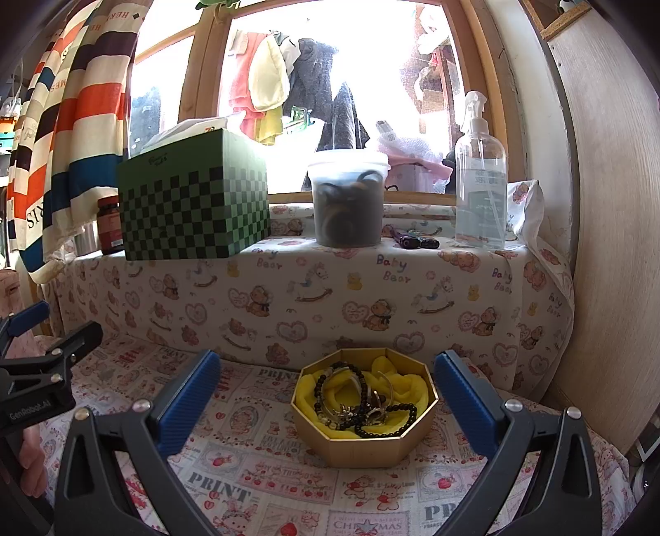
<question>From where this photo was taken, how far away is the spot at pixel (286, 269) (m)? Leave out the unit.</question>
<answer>0.262</answer>
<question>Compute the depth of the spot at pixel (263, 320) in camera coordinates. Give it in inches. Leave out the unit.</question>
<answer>11.1</answer>
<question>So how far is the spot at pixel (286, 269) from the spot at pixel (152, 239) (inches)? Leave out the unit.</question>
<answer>6.6</answer>
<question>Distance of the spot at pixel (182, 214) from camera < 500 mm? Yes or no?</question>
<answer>Yes</answer>
